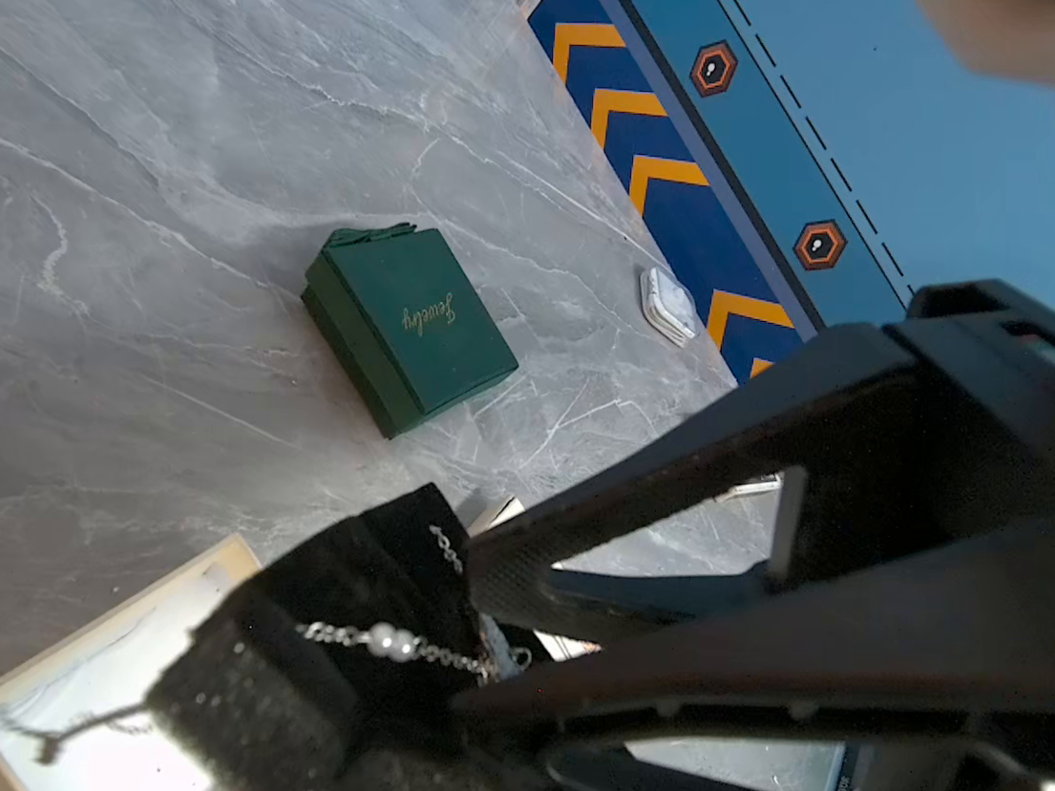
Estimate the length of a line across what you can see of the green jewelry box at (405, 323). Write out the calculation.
Real size ≈ 9.5 cm
Opposite edges: (348, 229), (454, 404)
Apparent size = √((454 - 348)² + (404 - 229)²) = 205 px
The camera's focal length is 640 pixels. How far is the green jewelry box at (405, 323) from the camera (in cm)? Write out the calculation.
Depth = focal length × real size / apparent size = 640 × 9.5 / 205 = 29.7 cm
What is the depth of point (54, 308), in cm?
24.1
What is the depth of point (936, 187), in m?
0.57
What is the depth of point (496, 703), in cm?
8.9
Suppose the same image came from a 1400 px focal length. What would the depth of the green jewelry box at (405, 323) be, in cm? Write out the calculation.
Depth = focal length × real size / apparent size = 1400 × 9.5 / 205 = 64.9 cm
